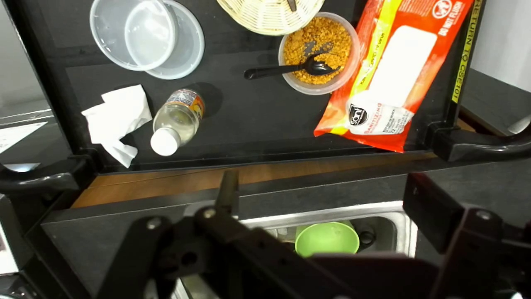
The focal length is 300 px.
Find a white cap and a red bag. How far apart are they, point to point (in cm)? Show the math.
White cap: pixel (164, 138), depth ≈ 38.6 cm
Red bag: pixel (408, 28), depth ≈ 41.3 cm
Difference across the image ≈ 35.4 cm
Depth difference = 41.3 - 38.6 = 2.7 cm
Straight-line distance = √(difference across the image² + depth difference²) = √(35.4² + 2.7²) = 35.5 cm
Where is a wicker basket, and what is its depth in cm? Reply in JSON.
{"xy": [266, 15], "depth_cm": 41.9}
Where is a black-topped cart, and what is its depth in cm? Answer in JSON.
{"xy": [262, 117], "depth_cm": 53.1}
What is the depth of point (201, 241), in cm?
10.9
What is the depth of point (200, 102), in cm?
48.7
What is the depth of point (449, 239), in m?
0.125
